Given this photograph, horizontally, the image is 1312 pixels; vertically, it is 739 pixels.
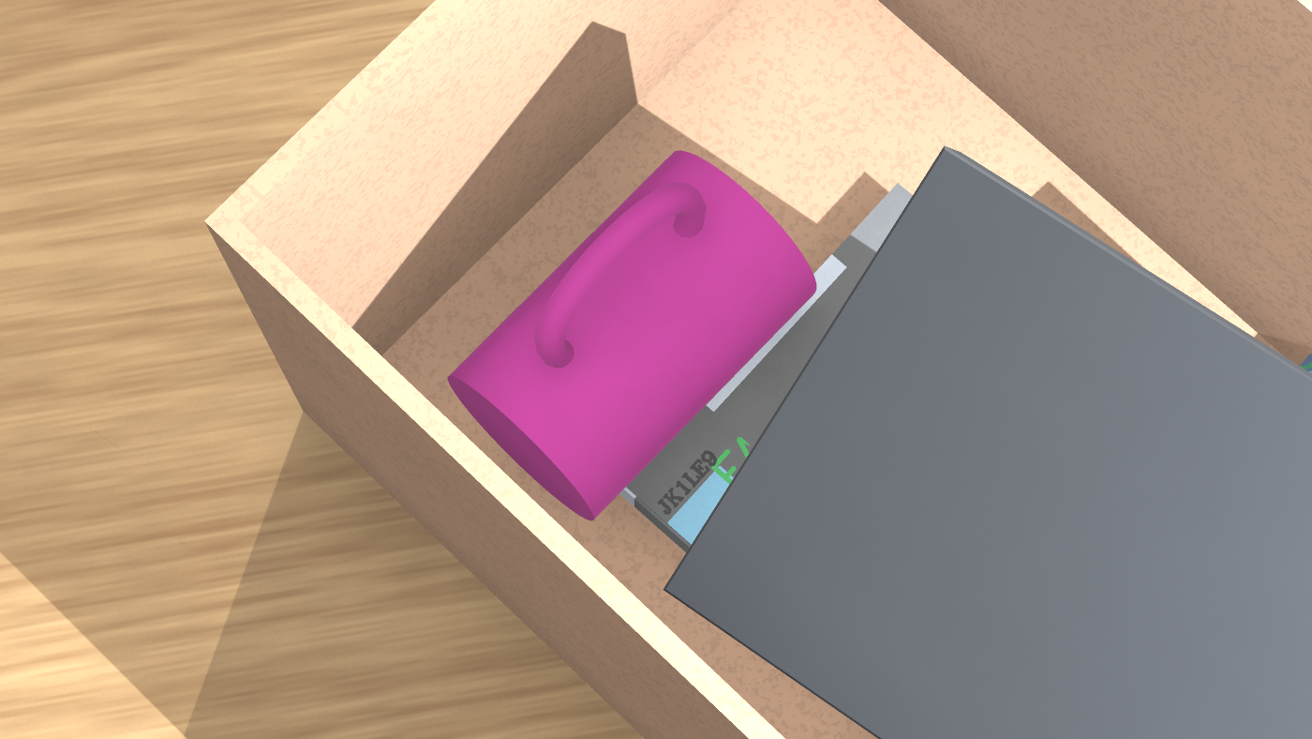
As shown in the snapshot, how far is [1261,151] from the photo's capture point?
805 mm

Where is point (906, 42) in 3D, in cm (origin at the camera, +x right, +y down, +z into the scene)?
(9.1, -11.9, 94.4)

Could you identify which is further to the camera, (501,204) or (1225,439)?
(501,204)

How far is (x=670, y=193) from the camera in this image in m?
0.826

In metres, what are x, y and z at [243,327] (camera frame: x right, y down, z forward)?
(-0.146, -0.015, 0.917)

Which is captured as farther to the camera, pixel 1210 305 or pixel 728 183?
pixel 1210 305

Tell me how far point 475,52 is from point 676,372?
0.148m

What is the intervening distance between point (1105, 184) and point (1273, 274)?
0.252ft

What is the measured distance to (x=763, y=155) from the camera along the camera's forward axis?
0.932 m

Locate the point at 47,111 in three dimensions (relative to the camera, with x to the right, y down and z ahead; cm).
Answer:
(-22.0, -9.3, 93.7)

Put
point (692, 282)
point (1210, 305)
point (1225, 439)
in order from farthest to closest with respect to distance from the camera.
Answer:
point (1210, 305), point (692, 282), point (1225, 439)

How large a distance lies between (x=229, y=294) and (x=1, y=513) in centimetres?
11.0

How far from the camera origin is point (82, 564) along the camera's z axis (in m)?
0.896

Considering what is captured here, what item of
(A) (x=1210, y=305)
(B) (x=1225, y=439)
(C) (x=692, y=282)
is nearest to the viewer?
(B) (x=1225, y=439)

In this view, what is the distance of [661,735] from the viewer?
0.831 metres

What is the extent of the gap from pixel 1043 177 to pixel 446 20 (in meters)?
0.296

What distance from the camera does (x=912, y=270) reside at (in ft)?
2.324

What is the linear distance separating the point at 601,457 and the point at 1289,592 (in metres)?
0.247

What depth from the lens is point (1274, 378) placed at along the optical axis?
684 millimetres

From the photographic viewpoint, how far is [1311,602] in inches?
26.90

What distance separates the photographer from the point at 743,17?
37.22 inches

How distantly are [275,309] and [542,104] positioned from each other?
0.148 m
